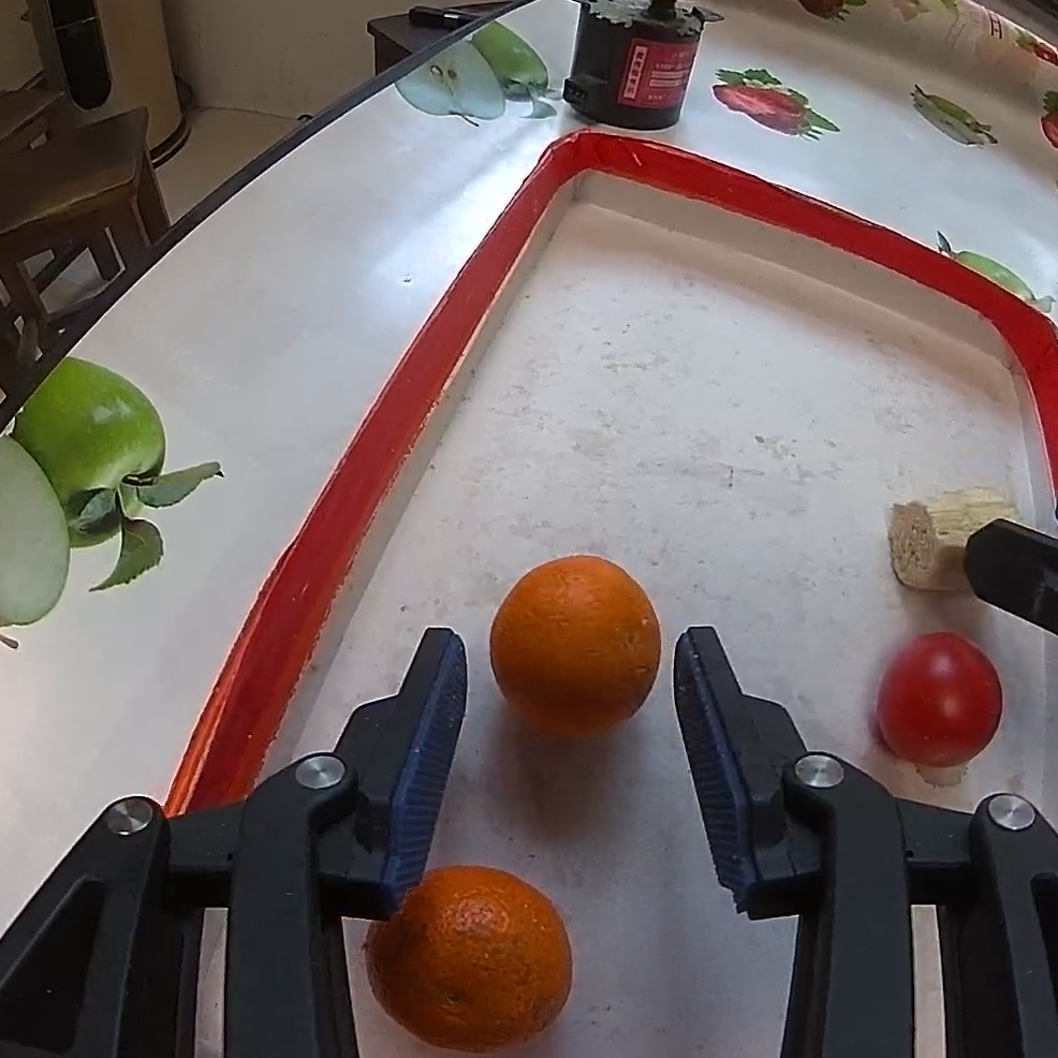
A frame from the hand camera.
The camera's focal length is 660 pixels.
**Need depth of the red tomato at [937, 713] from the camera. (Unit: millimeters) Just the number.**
123

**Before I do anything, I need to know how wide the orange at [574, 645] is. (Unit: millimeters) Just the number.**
33

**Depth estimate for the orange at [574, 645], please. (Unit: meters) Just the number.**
0.116

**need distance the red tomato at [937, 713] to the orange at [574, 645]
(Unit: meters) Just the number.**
0.083

